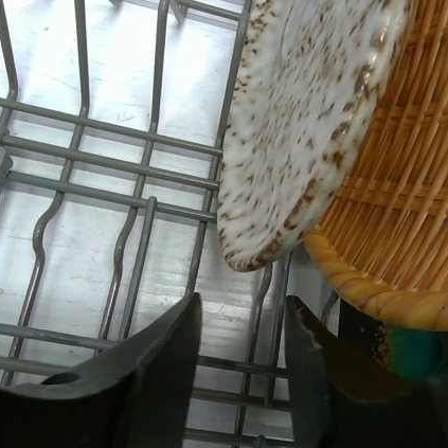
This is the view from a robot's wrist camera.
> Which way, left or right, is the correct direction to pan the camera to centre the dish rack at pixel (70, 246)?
Left
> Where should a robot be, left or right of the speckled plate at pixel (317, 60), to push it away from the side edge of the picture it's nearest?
Right
